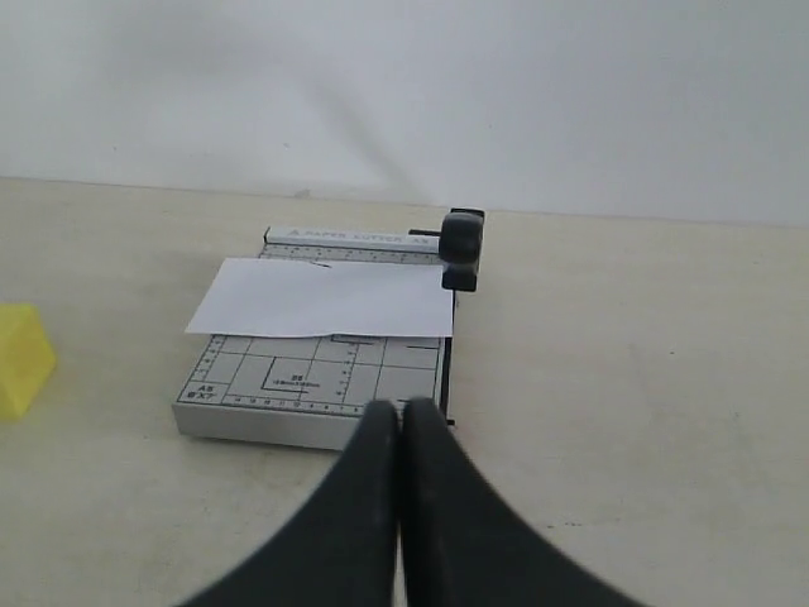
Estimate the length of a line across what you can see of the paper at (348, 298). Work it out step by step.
Real size ≈ 20.2 cm
Edge pixels: (204, 298), (453, 298)
Size in pixels = 453 - 204 = 249 px
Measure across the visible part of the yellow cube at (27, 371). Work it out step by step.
Real size ≈ 7.6 cm
Edge pixels: (27, 305), (27, 409)
Size in pixels = 409 - 305 = 104 px
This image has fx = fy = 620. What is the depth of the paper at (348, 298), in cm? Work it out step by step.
Depth = focal length × real size / size in pixels = 620 × 20.2 / 249 = 50.3 cm
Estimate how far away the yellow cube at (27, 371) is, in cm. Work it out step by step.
Depth = focal length × real size / size in pixels = 620 × 7.6 / 104 = 45.3 cm
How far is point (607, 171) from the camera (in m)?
0.653
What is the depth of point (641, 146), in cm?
63.2
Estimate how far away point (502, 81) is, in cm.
61.4
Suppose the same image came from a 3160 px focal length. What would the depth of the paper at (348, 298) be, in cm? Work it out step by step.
Depth = focal length × real size / size in pixels = 3160 × 20.2 / 249 = 256.4 cm
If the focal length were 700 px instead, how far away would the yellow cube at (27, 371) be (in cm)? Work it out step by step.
Depth = focal length × real size / size in pixels = 700 × 7.6 / 104 = 51.2 cm
